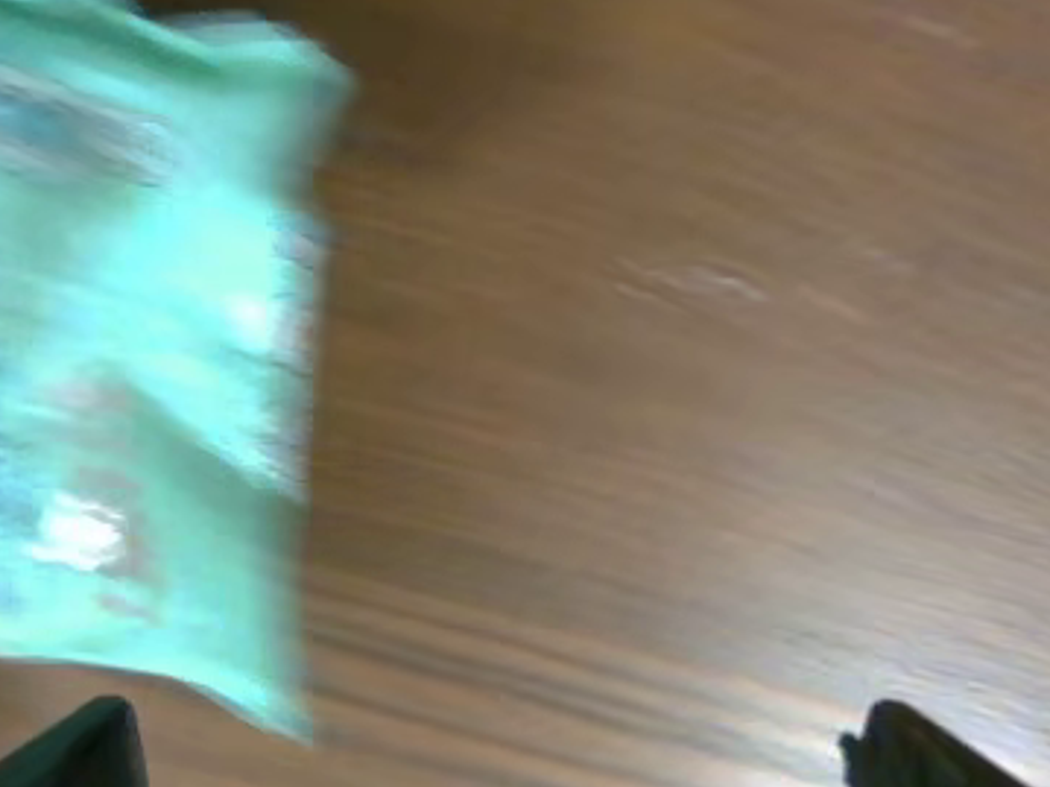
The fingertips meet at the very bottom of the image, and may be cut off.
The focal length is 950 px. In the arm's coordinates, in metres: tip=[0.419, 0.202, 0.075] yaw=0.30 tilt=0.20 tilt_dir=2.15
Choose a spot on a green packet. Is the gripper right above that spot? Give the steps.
Green packet: at (48, 153)
Where the gripper would land: (518, 488)
Offset right in the picture ~ -0.064 m
Offset up in the picture ~ 0.058 m
Picture right, in the arm's axes = (cos(yaw), sin(yaw)) = (cos(0.30), sin(0.30)) = (0.955, 0.296)
Picture up, in the arm's axes = (-sin(yaw), cos(yaw)) = (-0.296, 0.955)
Move = offset right * picture right + offset up * picture up = -0.064 * (0.955, 0.296) + 0.058 * (-0.296, 0.955) = (-0.078, 0.036) m
New position = tip + move = (0.419, 0.202) + (-0.078, 0.036) = (0.341, 0.238) m
Length of the move = sqrt((-0.078)**2 + 0.036**2) = 0.086 m
Lined up (within 0.02 m)? 0.086 >= 0.02, so no
